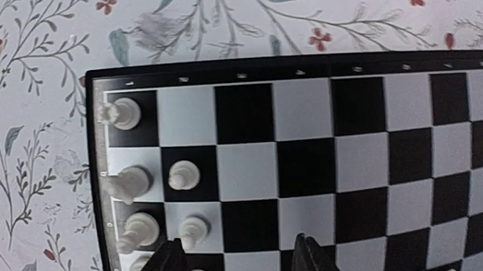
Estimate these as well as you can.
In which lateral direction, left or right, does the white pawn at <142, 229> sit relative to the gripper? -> left
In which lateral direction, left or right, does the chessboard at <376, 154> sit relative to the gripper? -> right
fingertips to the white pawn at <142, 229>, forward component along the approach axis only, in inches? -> around 1.8 inches
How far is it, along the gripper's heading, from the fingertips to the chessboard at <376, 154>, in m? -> around 0.069 metres
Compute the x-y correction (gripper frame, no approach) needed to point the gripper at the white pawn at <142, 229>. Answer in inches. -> 2.0 inches to the left; 1.8 inches down
